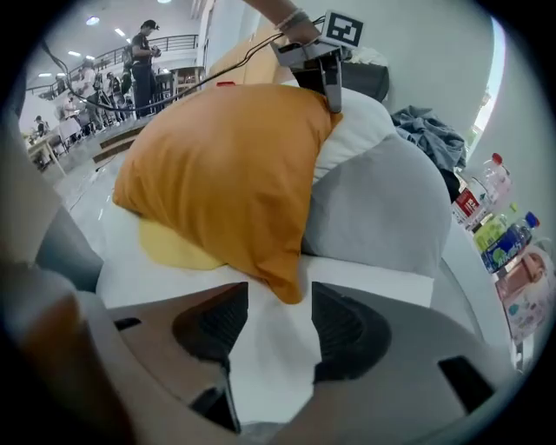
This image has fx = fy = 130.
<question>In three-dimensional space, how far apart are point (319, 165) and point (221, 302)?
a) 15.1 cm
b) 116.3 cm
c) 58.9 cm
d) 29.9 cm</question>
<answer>d</answer>
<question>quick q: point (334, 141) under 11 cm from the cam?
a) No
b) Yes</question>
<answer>a</answer>
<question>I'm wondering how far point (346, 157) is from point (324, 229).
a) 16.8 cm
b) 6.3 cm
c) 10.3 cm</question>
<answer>a</answer>
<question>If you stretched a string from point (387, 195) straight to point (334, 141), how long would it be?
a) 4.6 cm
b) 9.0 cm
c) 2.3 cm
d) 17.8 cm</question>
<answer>d</answer>
